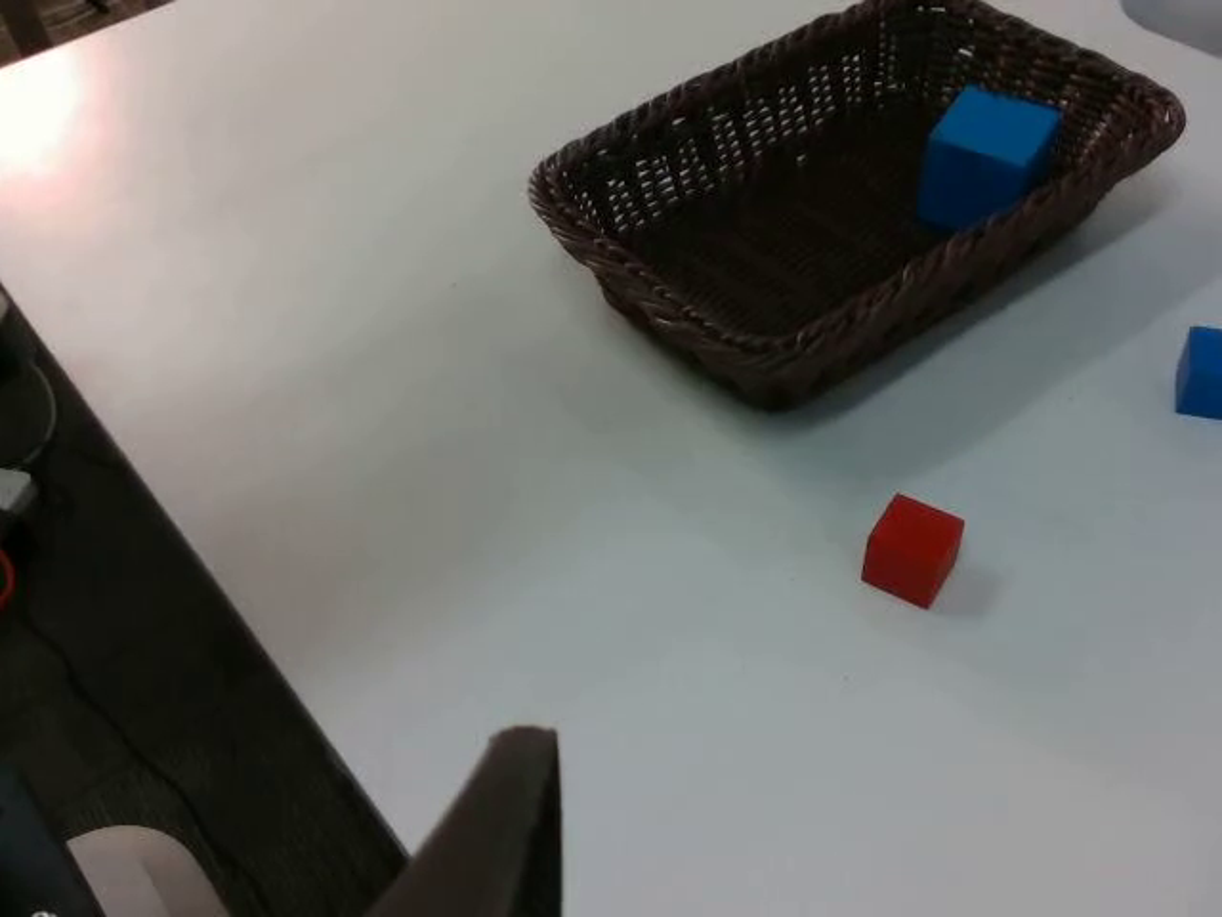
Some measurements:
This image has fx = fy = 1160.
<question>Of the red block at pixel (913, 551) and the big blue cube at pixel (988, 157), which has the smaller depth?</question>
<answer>red block</answer>
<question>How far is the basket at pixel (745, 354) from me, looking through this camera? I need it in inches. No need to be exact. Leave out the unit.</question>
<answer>19</answer>
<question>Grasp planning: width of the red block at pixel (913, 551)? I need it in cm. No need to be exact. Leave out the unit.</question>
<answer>3</answer>
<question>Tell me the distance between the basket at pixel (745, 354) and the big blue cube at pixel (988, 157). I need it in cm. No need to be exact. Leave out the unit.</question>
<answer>18</answer>
